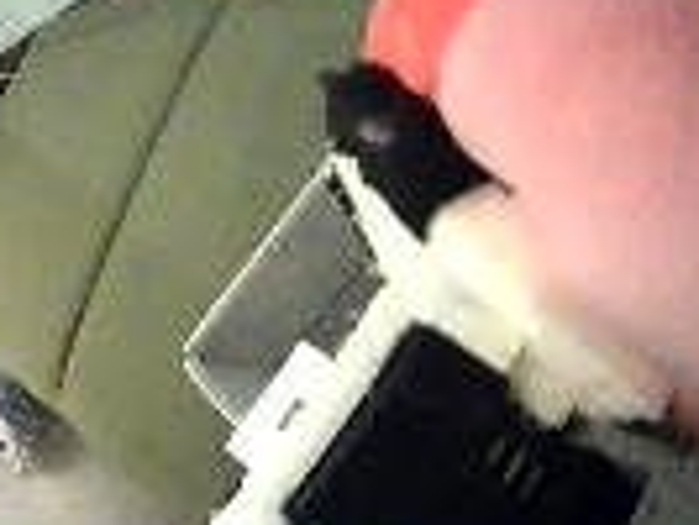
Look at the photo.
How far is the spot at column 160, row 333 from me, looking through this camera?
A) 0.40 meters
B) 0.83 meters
A)
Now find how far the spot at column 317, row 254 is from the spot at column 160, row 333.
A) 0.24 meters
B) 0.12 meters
A)
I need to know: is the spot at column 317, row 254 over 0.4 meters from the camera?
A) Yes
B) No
B)
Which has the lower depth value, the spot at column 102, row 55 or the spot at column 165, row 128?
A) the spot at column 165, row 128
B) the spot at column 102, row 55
A)
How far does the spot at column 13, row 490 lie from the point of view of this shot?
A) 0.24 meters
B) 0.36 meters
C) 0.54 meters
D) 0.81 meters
D)
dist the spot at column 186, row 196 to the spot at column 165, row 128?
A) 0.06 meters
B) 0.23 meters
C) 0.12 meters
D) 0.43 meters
C)
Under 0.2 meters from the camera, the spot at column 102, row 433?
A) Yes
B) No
B)
